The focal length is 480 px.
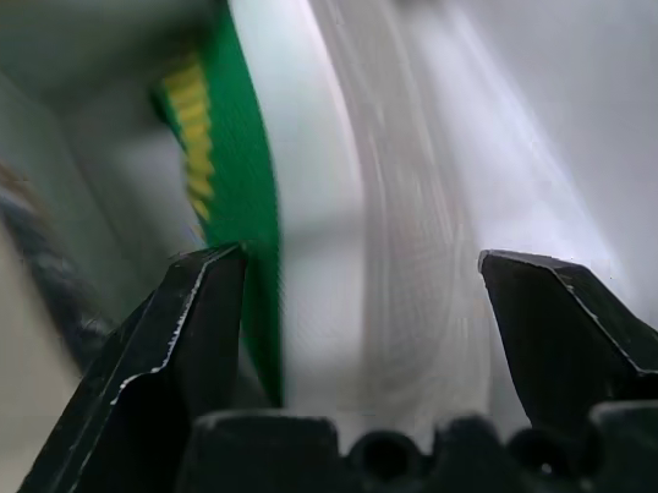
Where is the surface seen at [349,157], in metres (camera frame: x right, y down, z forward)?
(0.004, -0.018, 0.098)

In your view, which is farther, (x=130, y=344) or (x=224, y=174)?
(x=224, y=174)

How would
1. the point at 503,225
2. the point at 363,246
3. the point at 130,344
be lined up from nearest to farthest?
the point at 130,344, the point at 363,246, the point at 503,225

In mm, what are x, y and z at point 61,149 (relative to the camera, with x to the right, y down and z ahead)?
(-70, -25, 125)

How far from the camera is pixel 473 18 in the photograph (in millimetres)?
149

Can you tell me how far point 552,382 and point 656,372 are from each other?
0.062ft

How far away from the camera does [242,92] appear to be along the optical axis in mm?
107

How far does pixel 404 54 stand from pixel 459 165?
0.122 ft

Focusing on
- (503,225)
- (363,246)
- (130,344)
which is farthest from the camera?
(503,225)

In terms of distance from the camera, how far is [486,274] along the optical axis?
0.10 m

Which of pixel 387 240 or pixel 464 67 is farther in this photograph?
pixel 464 67

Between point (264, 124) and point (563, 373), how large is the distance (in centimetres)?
7.4

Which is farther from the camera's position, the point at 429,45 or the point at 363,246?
the point at 429,45

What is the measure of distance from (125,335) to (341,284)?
38 millimetres

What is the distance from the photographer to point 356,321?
90 millimetres

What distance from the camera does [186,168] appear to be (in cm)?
12.1

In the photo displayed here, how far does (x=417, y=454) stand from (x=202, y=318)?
0.04m

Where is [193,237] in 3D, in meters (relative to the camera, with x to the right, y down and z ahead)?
(-0.037, -0.002, 0.132)

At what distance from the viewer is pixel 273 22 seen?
103 mm

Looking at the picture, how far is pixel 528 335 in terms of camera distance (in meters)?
0.09

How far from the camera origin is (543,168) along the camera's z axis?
0.15 metres

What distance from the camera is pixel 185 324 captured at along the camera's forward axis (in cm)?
6.8

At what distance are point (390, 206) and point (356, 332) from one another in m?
0.03
